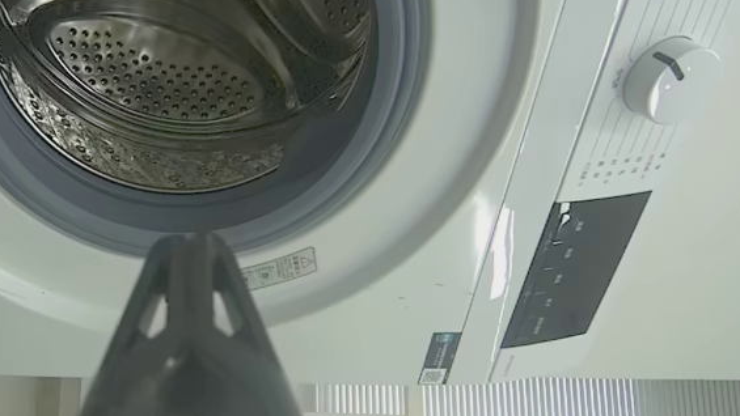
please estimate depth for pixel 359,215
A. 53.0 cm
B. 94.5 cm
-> A. 53.0 cm
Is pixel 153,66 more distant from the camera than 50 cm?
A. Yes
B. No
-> A. Yes
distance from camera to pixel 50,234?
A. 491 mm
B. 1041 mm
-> A. 491 mm
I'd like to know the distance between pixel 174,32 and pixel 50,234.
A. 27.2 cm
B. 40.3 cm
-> B. 40.3 cm
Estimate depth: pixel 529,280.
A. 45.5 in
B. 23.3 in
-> B. 23.3 in
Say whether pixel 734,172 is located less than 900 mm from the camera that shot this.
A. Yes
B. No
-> A. Yes
